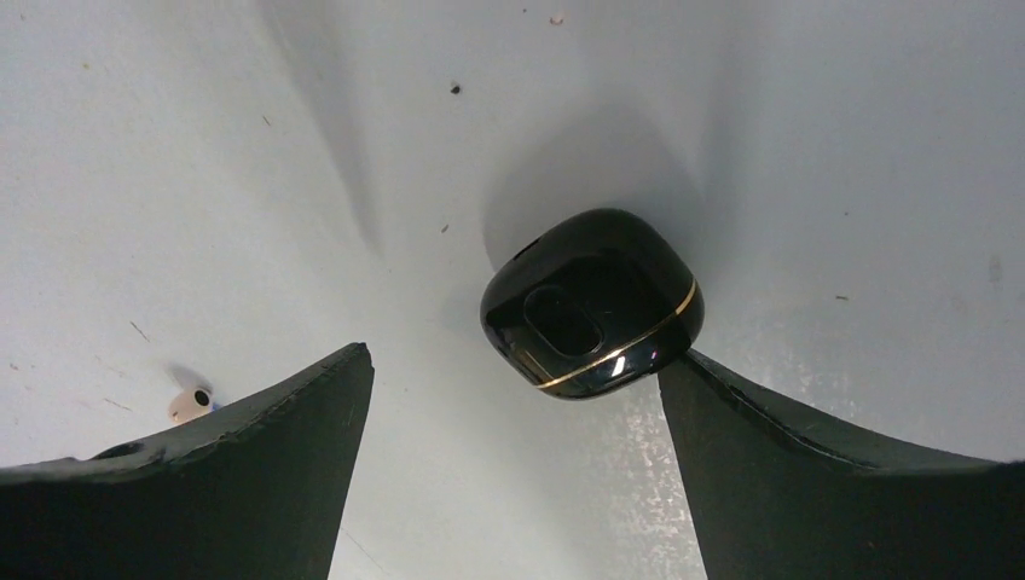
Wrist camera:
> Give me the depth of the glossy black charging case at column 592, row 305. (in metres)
0.119 m
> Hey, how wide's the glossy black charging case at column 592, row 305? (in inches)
1.9 in
